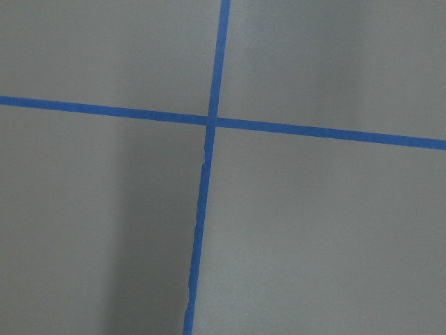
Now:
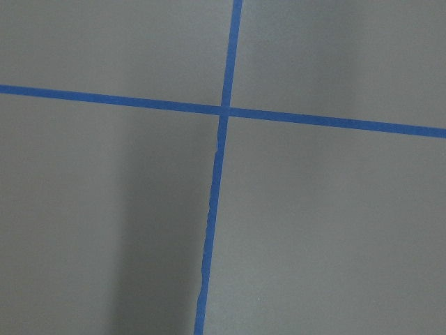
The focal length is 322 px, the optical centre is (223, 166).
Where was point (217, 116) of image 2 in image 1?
[204, 127]
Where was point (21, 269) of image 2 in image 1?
[6, 283]
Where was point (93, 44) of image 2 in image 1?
[75, 52]
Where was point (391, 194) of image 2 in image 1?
[384, 207]
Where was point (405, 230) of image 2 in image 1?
[398, 244]
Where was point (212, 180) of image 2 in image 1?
[200, 192]
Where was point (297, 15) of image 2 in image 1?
[287, 20]
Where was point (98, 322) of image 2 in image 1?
out of view
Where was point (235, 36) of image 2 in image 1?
[223, 43]
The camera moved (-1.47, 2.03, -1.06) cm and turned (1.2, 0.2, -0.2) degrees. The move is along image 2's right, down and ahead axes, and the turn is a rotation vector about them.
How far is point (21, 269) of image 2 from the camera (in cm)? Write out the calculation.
In image 1: (6, 283)
Lens distortion: small
Without the rotation = (6, 283) rotated by (-1.2, -0.2, 0.2) degrees = (2, 290)
Parallax in y = 290 − 269 = 21 px
Pixels from centre = 290 − 166 = 124 px
Depth = (focal length × move down − pixels from centre × move ahead) / parallax = (322 × 2.03 − 124 × (-1.06)) / 21 = (653.66 − (-131.44)) / 21 = 785.1 / 21 = 37.4 cm
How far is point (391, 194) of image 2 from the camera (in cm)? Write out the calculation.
In image 1: (384, 207)
Lens distortion: small
Without the rotation = (384, 207) rotated by (-1.2, -0.2, 0.2) degrees = (383, 214)
Parallax in y = 214 − 194 = 20 px
Pixels from centre = 214 − 166 = 48 px
Depth = (focal length × move down − pixels from centre × move ahead) / parallax = (322 × 2.03 − 48 × (-1.06)) / 20 = (653.66 − (-50.88)) / 20 = 704.54 / 20 = 35.2 cm
